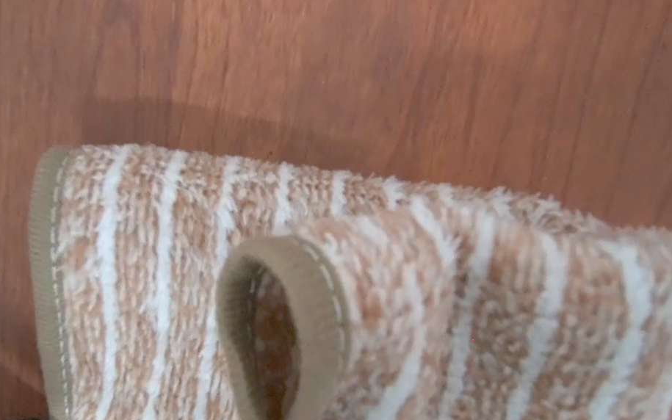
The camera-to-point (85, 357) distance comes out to one hundred twenty-two millimetres.
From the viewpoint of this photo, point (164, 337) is one hundred seventeen millimetres away.
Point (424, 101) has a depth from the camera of one hundred thirty-five millimetres.
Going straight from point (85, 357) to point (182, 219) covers forty-six millimetres.
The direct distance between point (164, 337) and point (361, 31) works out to eighty-nine millimetres.
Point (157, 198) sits one hundred thirteen millimetres from the camera.
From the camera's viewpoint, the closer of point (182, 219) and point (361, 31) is point (182, 219).
